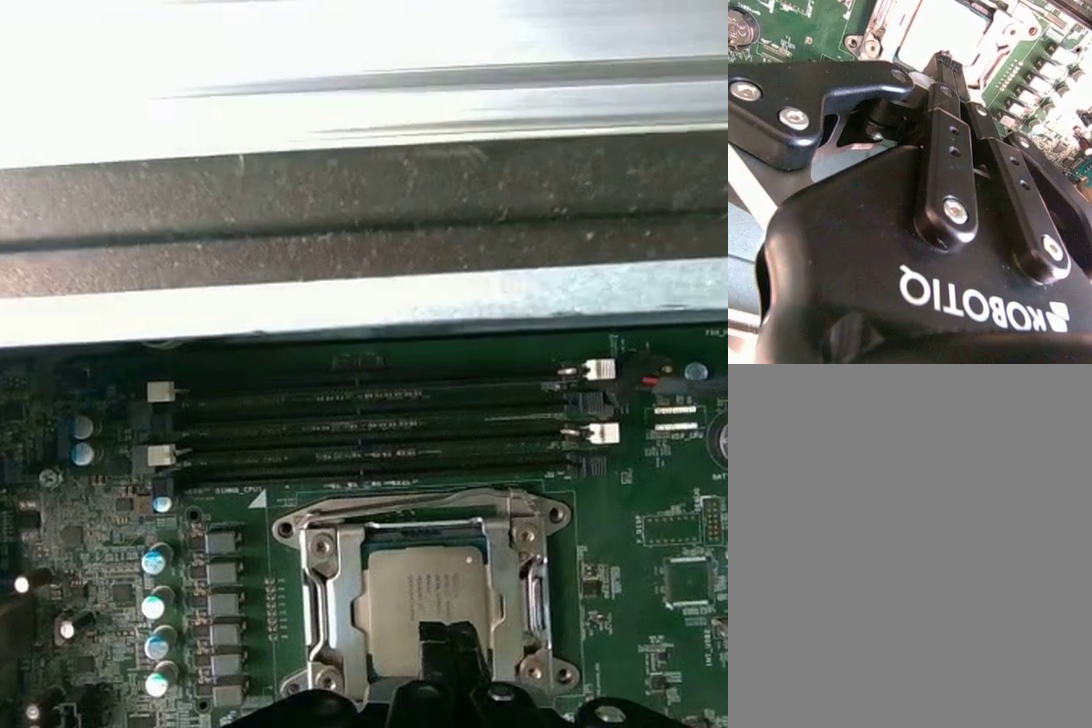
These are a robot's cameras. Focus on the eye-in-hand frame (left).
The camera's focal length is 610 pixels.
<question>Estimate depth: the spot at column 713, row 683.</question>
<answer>Roughly 0.206m.</answer>
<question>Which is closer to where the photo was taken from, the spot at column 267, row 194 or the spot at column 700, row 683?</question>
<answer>I'd say the spot at column 267, row 194.</answer>
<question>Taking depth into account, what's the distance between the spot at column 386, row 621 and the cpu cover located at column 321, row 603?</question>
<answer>Around 0.023m, point to point.</answer>
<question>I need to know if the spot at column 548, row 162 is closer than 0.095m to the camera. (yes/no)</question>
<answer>yes</answer>
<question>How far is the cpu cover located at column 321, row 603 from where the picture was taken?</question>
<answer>The cpu cover located at column 321, row 603 sits about 0.203m away.</answer>
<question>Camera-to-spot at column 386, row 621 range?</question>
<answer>Approximately 0.200m.</answer>
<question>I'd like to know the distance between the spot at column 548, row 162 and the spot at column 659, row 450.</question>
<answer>About 0.178m.</answer>
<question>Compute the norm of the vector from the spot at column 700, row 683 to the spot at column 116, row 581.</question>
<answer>Just about 0.206m.</answer>
